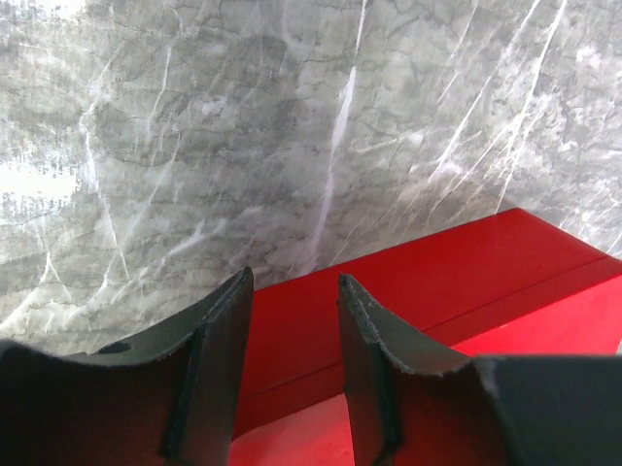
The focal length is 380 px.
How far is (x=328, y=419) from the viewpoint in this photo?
135mm

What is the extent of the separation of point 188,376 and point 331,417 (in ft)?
0.26

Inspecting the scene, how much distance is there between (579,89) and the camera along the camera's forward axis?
192 millimetres

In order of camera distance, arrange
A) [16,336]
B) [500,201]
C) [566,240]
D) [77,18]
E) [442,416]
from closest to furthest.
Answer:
[442,416], [77,18], [16,336], [566,240], [500,201]

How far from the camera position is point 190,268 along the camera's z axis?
161 mm

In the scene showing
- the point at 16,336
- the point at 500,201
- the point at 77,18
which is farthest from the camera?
the point at 500,201

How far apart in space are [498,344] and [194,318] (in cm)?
12.1

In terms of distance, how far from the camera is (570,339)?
17.3 centimetres

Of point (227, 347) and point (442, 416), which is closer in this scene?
point (442, 416)

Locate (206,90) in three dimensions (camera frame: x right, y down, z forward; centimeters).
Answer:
(-3.5, -4.9, 12.9)

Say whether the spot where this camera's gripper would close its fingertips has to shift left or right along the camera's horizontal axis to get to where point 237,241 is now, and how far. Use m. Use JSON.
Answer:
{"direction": "left", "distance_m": 0.025}

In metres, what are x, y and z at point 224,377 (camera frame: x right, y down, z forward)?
(-0.023, 0.039, 0.104)

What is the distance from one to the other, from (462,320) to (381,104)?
0.307 feet

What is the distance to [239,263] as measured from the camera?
0.552 ft

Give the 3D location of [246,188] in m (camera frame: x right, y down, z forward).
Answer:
(-0.025, -0.019, 0.152)

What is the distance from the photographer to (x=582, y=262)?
0.17 m

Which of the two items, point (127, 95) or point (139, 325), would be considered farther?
point (139, 325)

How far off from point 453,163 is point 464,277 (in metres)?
0.06

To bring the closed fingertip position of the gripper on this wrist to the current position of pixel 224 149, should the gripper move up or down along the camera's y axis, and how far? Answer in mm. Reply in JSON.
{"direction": "up", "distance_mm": 50}

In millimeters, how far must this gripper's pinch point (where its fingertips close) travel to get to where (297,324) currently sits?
22

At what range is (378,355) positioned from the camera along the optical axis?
73 mm

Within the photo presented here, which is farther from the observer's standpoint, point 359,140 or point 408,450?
point 359,140

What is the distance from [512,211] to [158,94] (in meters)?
0.19

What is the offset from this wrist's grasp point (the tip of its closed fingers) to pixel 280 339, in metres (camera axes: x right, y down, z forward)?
(-0.006, 0.024, 0.004)

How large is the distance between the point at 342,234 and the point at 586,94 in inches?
5.83

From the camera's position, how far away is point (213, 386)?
0.09 meters

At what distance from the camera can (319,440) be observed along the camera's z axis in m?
0.14
